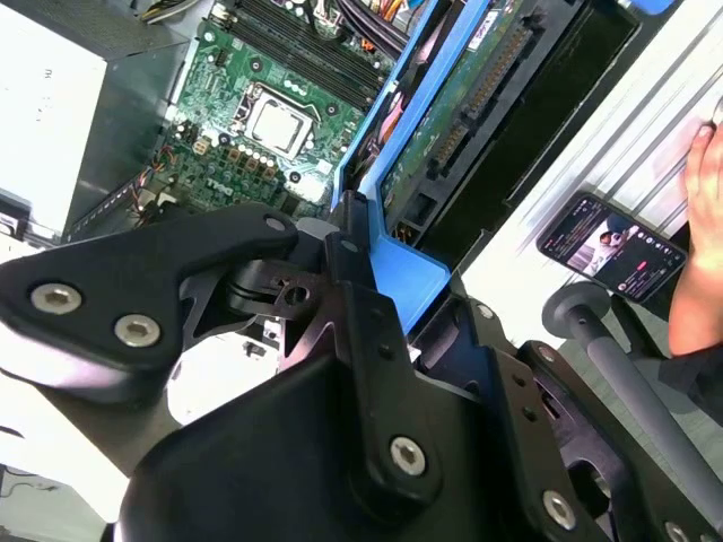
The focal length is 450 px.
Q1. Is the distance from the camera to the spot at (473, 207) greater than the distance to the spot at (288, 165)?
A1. Nope.

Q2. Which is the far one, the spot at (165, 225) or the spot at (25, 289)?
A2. The spot at (165, 225).

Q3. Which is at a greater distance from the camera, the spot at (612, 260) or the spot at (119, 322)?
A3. The spot at (612, 260).

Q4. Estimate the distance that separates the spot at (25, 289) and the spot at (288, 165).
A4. 0.383m.

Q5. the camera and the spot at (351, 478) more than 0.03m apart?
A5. Yep.

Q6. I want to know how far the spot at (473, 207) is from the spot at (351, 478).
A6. 0.090m.

